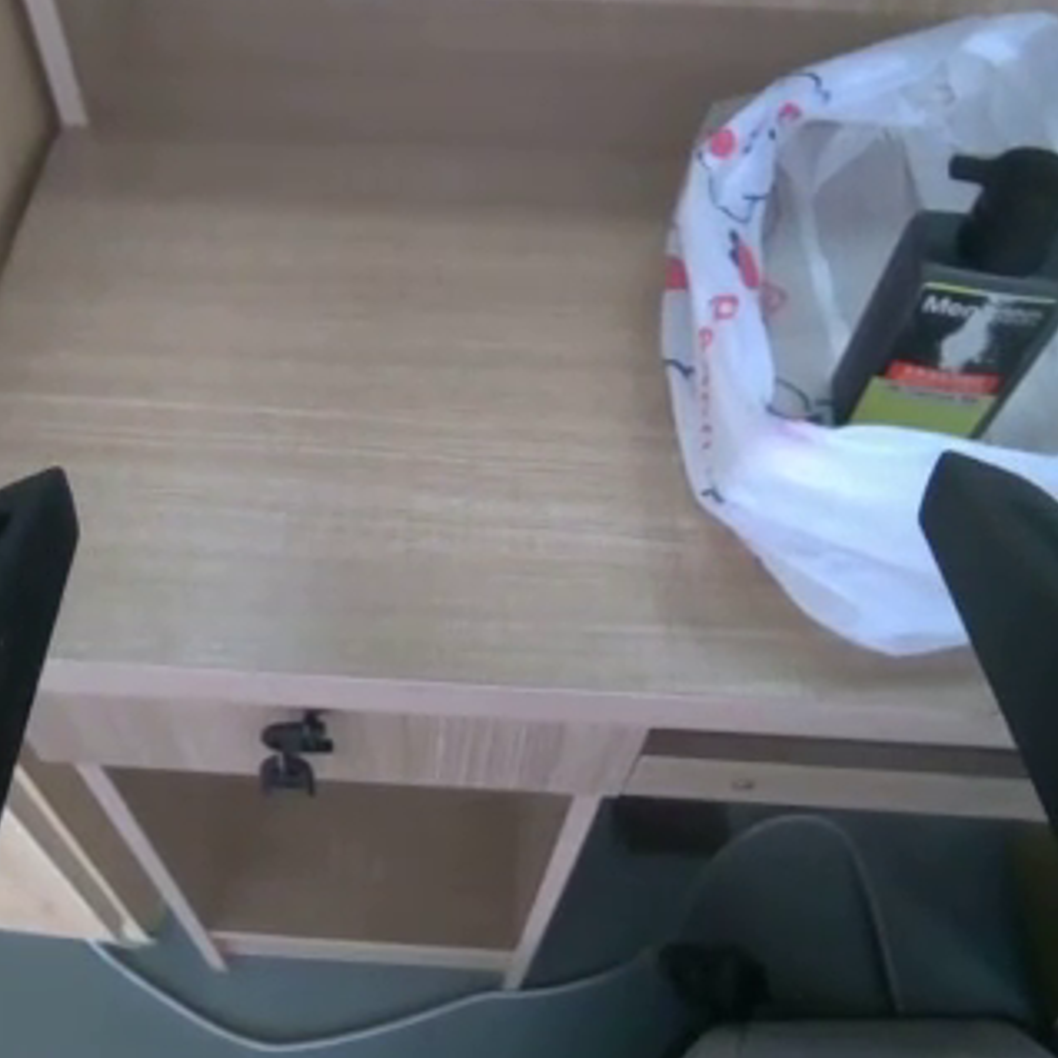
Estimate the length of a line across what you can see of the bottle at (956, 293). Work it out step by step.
Physical size ≈ 6.6 cm
Endpoints: (893, 257), (1043, 342)
Apparent size = √((1043 - 893)² + (342 - 257)²) = 172 px
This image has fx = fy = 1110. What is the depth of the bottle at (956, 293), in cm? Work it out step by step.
Depth = focal length × physical size / apparent size = 1110 × 6.6 / 172 = 42.6 cm
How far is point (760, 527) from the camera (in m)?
0.401
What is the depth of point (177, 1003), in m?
1.018
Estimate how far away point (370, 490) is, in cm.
46.2
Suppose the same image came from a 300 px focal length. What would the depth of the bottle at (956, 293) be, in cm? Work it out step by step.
Depth = focal length × physical size / apparent size = 300 × 6.6 / 172 = 11.5 cm
